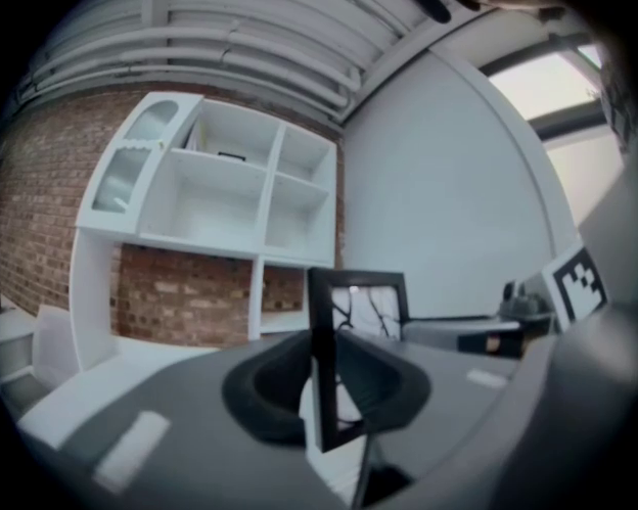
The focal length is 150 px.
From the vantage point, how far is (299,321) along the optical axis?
584mm

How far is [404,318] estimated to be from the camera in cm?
14.5

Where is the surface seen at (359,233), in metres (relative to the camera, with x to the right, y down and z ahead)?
(0.261, -0.139, 0.971)

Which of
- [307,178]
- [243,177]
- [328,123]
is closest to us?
[243,177]

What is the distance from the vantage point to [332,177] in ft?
2.283

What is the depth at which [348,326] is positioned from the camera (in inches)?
4.92

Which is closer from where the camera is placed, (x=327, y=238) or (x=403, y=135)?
(x=327, y=238)

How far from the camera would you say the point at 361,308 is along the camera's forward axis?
0.130 meters

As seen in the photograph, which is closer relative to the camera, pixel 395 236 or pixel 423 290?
pixel 423 290

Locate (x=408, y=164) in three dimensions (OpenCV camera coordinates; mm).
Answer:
(493, -505, 707)

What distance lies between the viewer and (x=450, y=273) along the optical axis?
0.509 m

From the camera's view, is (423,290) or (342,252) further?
(342,252)

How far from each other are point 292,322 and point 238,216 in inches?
21.13

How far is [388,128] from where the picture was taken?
0.829 metres

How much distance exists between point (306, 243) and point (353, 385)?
29.80 inches

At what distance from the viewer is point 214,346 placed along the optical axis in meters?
0.601

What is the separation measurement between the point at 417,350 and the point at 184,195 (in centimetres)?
88.0

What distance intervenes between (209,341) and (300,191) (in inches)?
32.92

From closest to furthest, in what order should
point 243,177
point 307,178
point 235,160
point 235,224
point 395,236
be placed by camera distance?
point 235,160, point 243,177, point 235,224, point 395,236, point 307,178

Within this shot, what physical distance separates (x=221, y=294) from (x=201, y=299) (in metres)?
0.096

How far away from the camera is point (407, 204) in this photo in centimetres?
70.6

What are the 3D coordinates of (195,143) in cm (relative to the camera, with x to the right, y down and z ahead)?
(-54.2, -48.8, 48.1)

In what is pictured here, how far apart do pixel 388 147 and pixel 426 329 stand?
3.642 ft
